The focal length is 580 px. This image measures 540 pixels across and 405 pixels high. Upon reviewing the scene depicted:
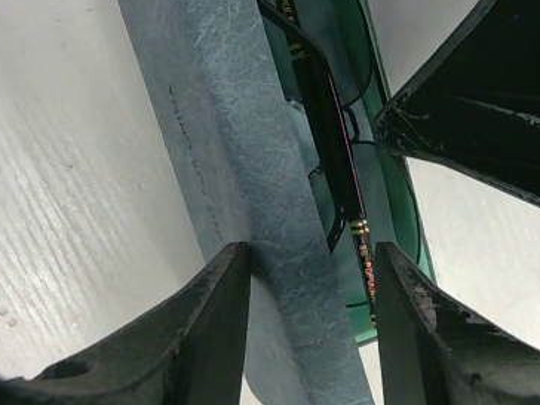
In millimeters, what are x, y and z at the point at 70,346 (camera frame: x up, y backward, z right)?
(-52, -219, -72)

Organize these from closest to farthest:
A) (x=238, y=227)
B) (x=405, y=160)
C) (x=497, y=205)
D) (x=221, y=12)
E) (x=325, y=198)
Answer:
(x=221, y=12)
(x=238, y=227)
(x=325, y=198)
(x=405, y=160)
(x=497, y=205)

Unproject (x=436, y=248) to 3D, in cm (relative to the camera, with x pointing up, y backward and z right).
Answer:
(-1.9, -24.0, 7.1)

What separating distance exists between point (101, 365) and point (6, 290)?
153mm

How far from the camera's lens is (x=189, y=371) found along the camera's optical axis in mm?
78

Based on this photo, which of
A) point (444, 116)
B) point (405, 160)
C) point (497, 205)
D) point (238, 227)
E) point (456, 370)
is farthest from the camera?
point (497, 205)

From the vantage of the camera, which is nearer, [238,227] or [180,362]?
[180,362]

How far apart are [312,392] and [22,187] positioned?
0.407 ft

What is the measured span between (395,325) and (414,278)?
0.041 feet

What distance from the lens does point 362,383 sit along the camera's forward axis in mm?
153

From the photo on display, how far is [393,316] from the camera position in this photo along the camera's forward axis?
0.346 ft

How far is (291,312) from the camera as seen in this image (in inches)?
5.64

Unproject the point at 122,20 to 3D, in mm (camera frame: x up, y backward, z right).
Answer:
(63, -202, -51)

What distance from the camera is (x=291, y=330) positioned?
0.144 metres

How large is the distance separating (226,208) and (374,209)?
0.248 feet

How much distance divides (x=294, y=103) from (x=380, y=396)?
135 millimetres

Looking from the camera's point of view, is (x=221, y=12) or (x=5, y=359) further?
(x=5, y=359)

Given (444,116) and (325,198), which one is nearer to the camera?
(444,116)

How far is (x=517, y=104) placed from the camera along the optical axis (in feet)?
0.490

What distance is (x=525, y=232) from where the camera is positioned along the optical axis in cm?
24.7

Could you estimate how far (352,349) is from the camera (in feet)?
0.493

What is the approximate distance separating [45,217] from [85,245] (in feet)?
0.055

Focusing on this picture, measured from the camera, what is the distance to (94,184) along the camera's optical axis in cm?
21.1
